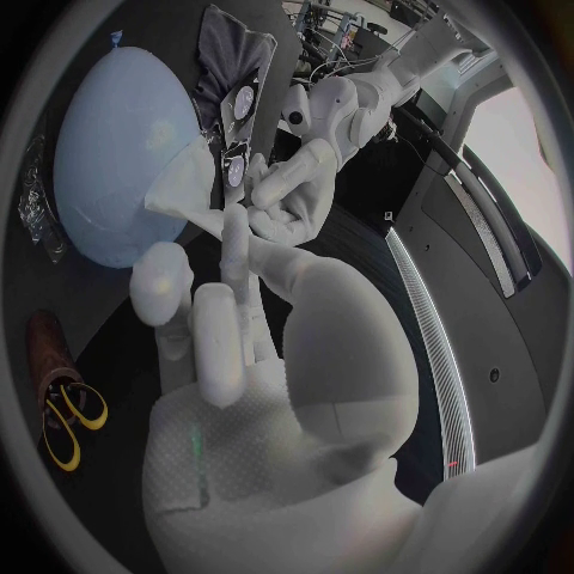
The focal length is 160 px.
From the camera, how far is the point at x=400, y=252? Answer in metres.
About 1.813 m
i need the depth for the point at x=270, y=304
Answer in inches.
About 29.9 in
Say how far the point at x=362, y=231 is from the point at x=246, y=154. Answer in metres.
About 1.933 m
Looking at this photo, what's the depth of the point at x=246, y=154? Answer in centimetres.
About 45.1 cm
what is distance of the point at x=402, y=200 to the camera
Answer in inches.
About 81.7 in
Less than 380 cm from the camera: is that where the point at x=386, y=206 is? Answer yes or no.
Yes
